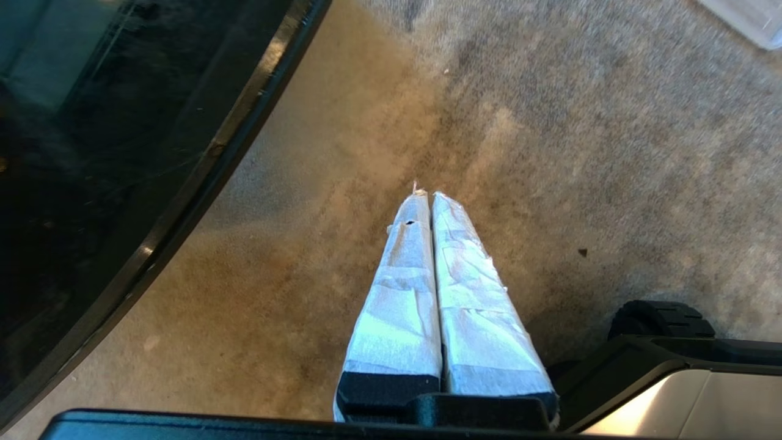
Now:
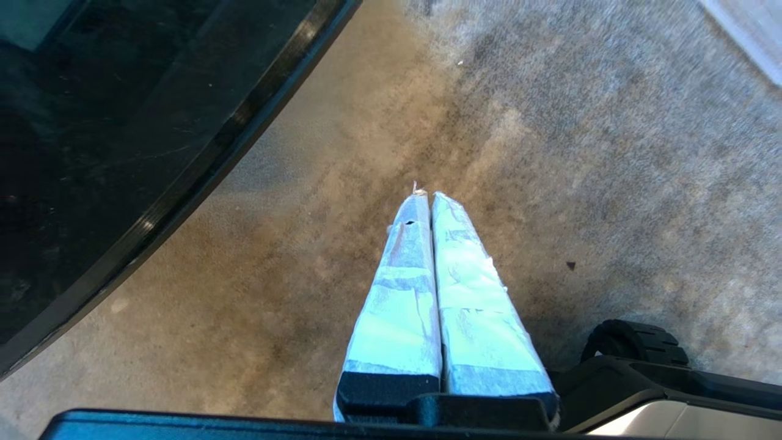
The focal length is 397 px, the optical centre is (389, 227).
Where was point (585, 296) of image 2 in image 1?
[602, 281]
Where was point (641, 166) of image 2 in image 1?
[638, 146]
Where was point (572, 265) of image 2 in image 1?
[584, 252]
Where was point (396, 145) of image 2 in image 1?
[395, 157]
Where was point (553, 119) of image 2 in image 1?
[544, 112]
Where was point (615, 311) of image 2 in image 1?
[635, 293]
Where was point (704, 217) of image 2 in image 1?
[711, 187]
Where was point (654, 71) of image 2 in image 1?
[637, 52]
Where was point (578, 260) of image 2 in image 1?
[589, 246]
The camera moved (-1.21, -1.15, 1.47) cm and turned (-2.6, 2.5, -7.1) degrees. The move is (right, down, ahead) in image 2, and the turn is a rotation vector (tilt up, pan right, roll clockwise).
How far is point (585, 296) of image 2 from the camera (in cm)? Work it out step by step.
In image 1: (602, 281)
Lens distortion: small
Corrected for the turn = (602, 281) rotated by (2.6, -2.5, 7.1) degrees = (572, 286)
Disparity in x = 572 - 585 = -13 px
Pixels from centre = 572 - 389 = 183 px
Depth = (focal length * move right - pixels from centre * move ahead) / disparity = (397 * (-1.21) - 183 * 1.47) / (-13) = (-480.37 - 269.01) / (-13) = -749.38 / (-13) = 57.6 cm
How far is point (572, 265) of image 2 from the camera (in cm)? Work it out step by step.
In image 1: (584, 252)
Lens distortion: small
Corrected for the turn = (584, 252) rotated by (2.6, -2.5, 7.1) degrees = (559, 256)
Disparity in x = 559 - 572 = -13 px
Pixels from centre = 559 - 389 = 170 px
Depth = (focal length * move right - pixels from centre * move ahead) / disparity = (397 * (-1.21) - 170 * 1.47) / (-13) = (-480.37 - 249.9) / (-13) = -730.27 / (-13) = 56.2 cm
